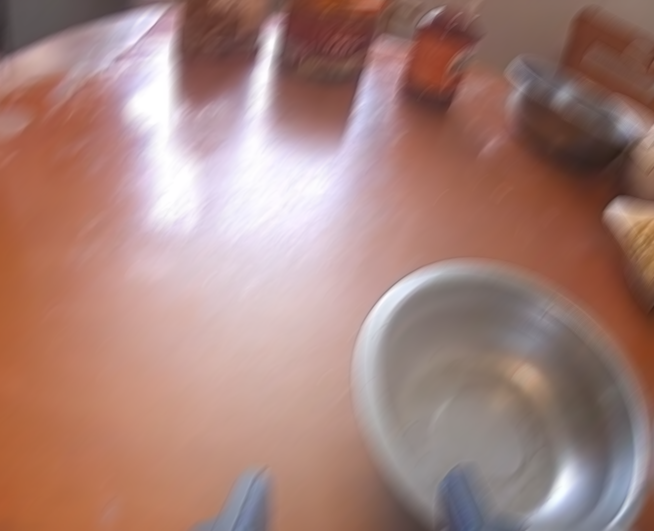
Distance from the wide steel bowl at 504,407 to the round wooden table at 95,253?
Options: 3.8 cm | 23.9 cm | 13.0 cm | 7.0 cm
23.9 cm
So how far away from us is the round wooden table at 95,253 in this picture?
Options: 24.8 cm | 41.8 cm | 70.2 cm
24.8 cm
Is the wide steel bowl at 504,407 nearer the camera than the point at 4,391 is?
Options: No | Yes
No
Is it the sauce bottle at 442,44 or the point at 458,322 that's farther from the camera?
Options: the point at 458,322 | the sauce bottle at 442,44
the sauce bottle at 442,44
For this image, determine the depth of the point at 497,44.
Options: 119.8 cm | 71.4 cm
119.8 cm
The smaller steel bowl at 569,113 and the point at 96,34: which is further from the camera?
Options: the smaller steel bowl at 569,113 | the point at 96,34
the point at 96,34
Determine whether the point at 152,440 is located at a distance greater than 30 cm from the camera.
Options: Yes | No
No
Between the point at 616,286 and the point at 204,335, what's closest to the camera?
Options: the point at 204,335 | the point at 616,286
the point at 204,335
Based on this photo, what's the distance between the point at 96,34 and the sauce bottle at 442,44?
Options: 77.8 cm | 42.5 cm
42.5 cm
